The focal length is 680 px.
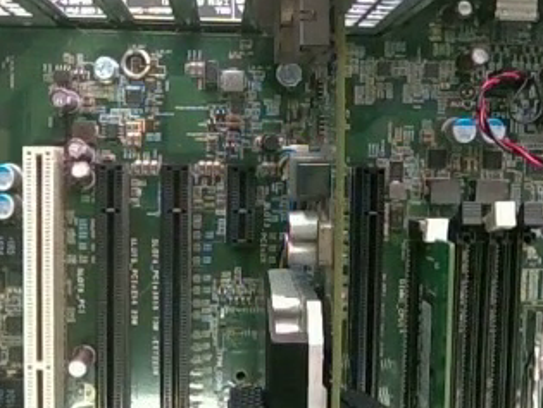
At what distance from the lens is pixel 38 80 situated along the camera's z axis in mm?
214

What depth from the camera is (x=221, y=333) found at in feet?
0.73

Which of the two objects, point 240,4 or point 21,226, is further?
point 21,226

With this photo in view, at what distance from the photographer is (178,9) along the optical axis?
192 millimetres

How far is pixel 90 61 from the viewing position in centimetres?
21.5

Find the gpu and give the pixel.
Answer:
(300, 376)

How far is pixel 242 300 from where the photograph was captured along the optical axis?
22.3 centimetres

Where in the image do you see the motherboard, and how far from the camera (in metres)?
(164,290), 0.220 metres

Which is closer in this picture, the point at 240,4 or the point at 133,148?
the point at 240,4

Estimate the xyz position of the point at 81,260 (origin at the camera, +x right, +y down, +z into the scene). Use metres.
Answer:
(-0.061, 0.018, 0.217)

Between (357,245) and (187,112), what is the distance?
0.07m

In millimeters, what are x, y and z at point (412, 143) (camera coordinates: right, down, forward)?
(46, -20, 223)

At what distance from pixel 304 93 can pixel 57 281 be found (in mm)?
98

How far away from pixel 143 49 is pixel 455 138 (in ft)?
0.34

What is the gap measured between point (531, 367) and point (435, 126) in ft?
0.29

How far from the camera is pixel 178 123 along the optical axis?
0.715 feet

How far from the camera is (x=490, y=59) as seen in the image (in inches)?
8.67

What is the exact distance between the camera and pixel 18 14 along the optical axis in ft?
0.65
